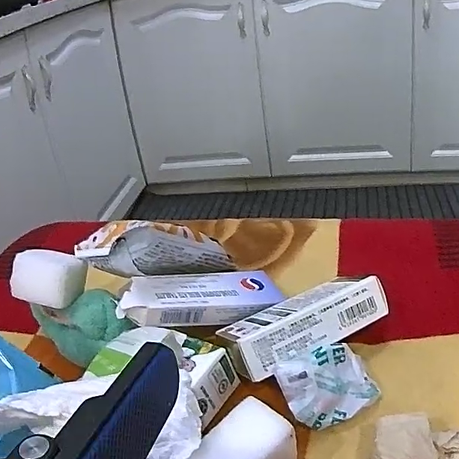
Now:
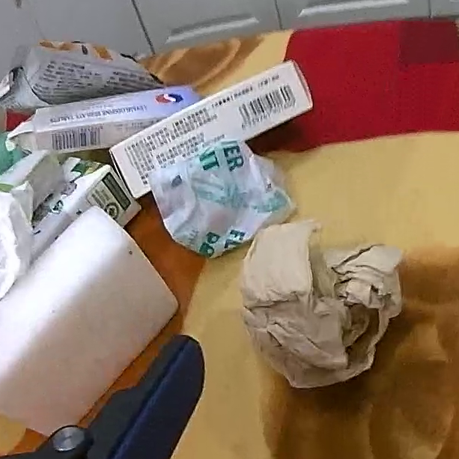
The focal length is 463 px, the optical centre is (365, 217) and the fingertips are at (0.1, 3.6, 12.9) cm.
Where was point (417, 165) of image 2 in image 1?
out of view
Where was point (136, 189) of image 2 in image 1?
[257, 374]
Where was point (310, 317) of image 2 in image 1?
out of view
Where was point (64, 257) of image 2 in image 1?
[237, 440]
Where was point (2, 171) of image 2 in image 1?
[110, 335]
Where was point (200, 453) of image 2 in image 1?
out of view
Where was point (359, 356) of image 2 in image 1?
out of view
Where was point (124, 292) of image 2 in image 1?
out of view
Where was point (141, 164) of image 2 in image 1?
[264, 355]
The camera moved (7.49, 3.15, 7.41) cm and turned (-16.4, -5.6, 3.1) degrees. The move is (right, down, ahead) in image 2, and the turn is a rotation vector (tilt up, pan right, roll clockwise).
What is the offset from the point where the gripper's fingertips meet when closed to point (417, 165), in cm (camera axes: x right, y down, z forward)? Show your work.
Match in image 1: out of view, so can't triangulate
Estimated depth ~ 23.1 cm
Right of the camera = (x - centre x) * depth / focal length = (417 - 365) * 23.1 / 463 = 2.6 cm
Down from the camera = (y - centre y) * depth / focal length = (165 - 217) * 23.1 / 463 = -2.6 cm
From the fingertips = (right, down, depth) - fingertips = (2.6, -2.6, 23.1) - (0.1, 3.6, 12.9) = (2.5, -6.2, 10.2) cm
Between the fingers? no
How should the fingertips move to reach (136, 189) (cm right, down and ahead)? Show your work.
Match in image 1: (257, 374)
Lens distortion: too large to triangulate
Estimated depth ~ 20.0 cm
Right of the camera ~ -10.8 cm
Down from the camera ~ -1.4 cm
From the fingertips = (right, down, depth) - fingertips = (-10.8, -1.4, 20.0) - (0.1, 3.6, 12.9) = (-10.9, -5.0, 7.1) cm
Between the fingers? no
